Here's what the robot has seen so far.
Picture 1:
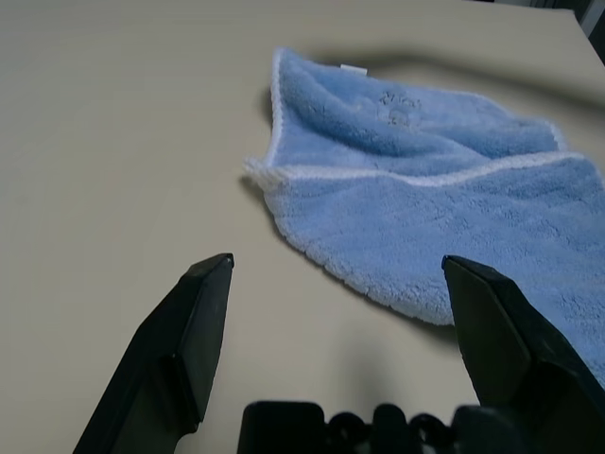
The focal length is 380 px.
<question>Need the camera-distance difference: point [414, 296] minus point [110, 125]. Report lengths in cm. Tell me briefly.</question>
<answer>I'd say -9.6 centimetres.</answer>
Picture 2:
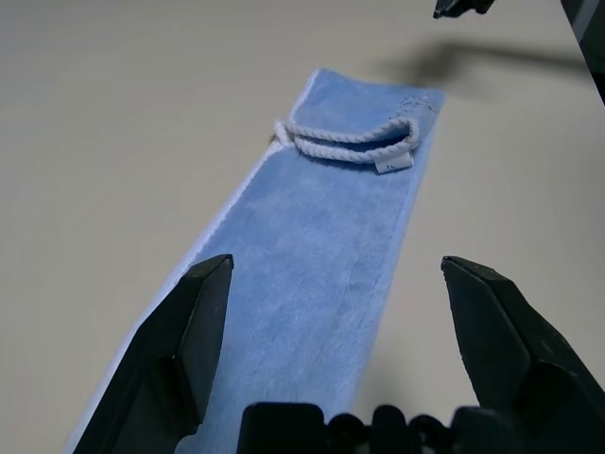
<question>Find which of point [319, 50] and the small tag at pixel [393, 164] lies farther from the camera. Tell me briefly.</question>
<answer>Farther: point [319, 50]</answer>
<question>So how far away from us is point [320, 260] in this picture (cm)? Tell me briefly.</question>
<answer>Roughly 22.3 centimetres from the viewpoint.</answer>
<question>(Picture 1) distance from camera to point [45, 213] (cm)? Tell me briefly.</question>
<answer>19.6 centimetres or so.</answer>
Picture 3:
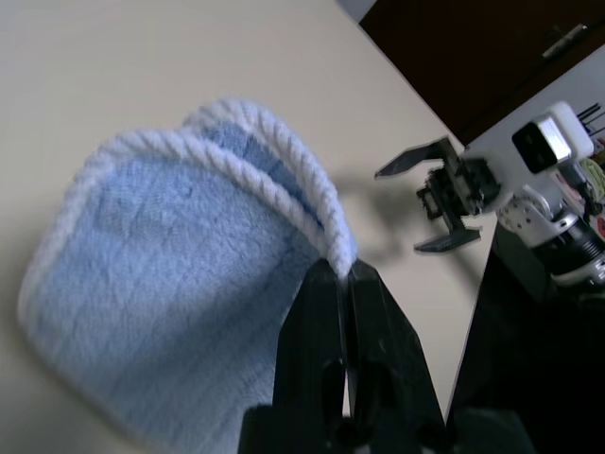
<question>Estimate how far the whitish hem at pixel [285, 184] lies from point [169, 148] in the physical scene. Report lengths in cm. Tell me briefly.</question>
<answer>That's roughly 3.7 centimetres.</answer>
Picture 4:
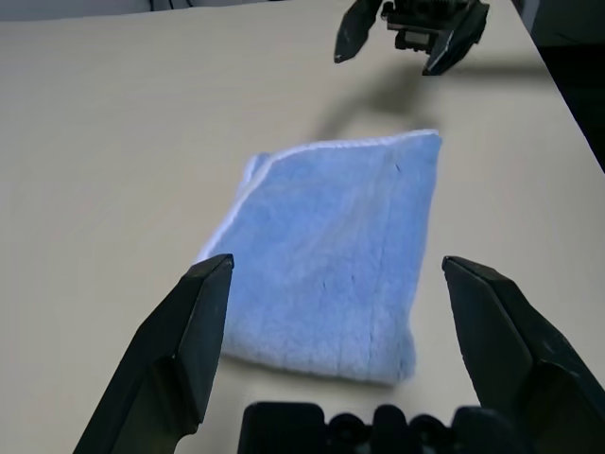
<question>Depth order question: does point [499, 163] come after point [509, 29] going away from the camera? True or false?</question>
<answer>false</answer>
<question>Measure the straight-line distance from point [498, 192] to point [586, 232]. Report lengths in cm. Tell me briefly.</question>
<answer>Approximately 6.3 centimetres.</answer>
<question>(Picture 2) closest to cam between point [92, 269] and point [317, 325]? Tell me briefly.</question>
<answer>Point [317, 325] sits closer.</answer>
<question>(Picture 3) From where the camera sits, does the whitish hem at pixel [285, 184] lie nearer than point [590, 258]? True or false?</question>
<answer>true</answer>
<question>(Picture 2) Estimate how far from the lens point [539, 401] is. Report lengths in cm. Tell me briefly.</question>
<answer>Its depth is about 7.5 centimetres.</answer>
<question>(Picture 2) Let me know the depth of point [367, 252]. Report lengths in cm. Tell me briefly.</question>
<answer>22.7 centimetres or so.</answer>
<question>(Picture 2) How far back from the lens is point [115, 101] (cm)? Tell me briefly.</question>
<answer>I'd estimate 37.3 centimetres.</answer>
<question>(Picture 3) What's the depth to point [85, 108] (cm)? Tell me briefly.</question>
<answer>About 27.8 centimetres.</answer>
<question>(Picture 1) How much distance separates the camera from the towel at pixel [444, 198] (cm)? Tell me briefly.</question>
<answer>Close to 21.7 centimetres.</answer>
